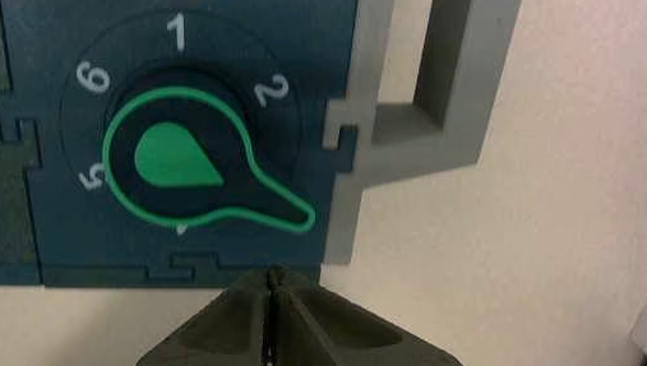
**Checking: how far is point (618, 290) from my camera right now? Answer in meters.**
0.348 m

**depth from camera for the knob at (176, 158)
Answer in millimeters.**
144 mm

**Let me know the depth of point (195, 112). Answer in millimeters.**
142 mm

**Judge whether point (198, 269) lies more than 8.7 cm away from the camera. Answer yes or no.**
yes

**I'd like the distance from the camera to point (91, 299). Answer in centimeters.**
28.6 cm

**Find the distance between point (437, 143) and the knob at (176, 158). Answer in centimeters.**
8.4 cm

